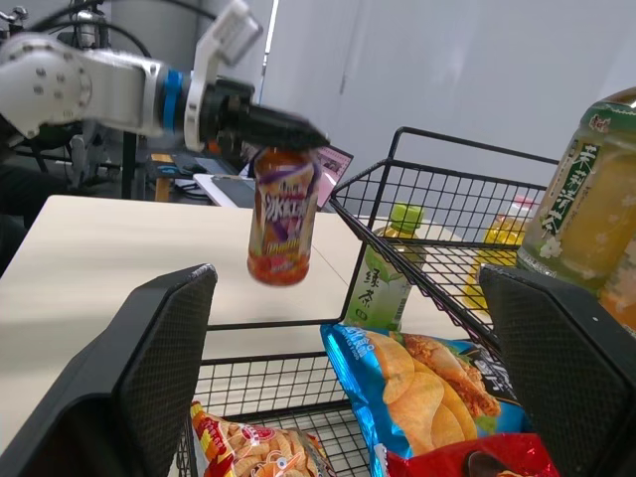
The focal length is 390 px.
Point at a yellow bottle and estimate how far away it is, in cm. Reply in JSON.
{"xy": [509, 229], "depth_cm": 50.5}
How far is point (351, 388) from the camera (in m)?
0.262
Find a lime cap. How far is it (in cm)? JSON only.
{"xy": [407, 216], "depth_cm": 37.1}
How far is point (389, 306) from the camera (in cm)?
38.5
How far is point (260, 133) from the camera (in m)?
0.304
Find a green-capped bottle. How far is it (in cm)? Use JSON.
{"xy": [381, 290], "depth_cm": 38.1}
